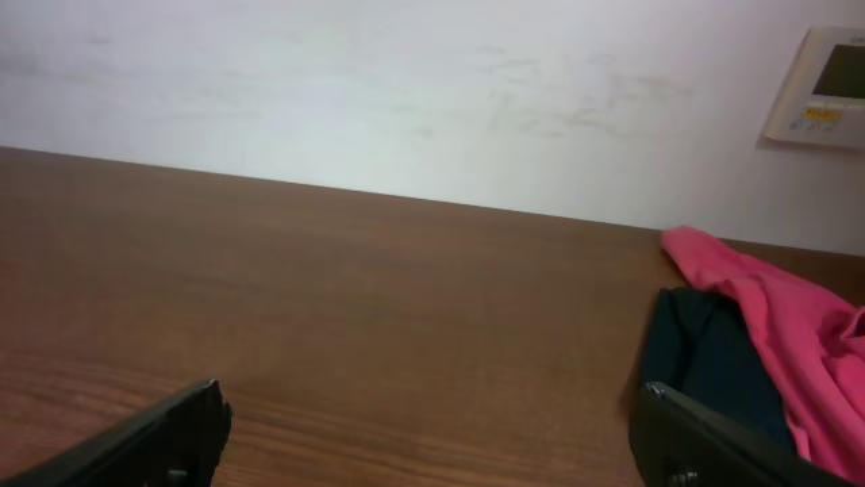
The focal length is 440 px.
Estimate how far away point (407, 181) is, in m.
0.64
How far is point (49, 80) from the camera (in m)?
0.63
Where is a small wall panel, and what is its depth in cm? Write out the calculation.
Pixel: (825, 88)
Opposite edges: (814, 27), (814, 149)
Apparent span = 149 - 27 = 122 px
Physical span ≈ 14.7 cm
Distance = focal length · physical span / apparent span = 440 · 14.7 / 122 = 53.0 cm
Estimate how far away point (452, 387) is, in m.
0.33
